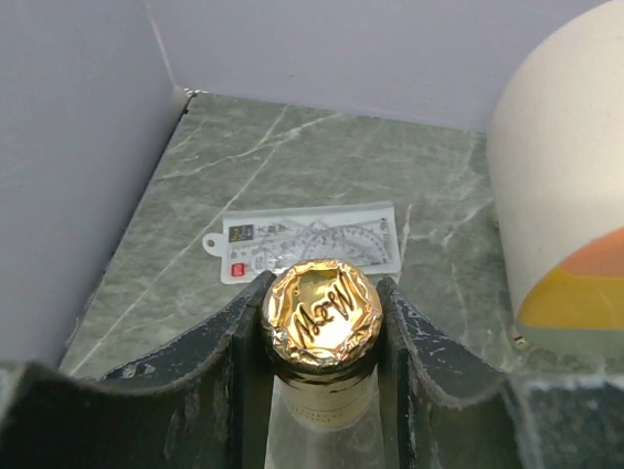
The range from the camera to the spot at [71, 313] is 47.1 cm.
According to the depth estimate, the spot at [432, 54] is 48.2 cm from the camera.
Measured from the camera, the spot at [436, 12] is 44.5 cm away.
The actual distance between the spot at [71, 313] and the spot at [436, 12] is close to 45.2 cm.
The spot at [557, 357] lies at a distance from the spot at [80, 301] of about 45.0 cm.
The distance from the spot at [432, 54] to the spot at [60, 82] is 35.0 cm.
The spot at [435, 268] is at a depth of 46.1 cm.
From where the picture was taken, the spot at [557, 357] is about 40.9 cm away.
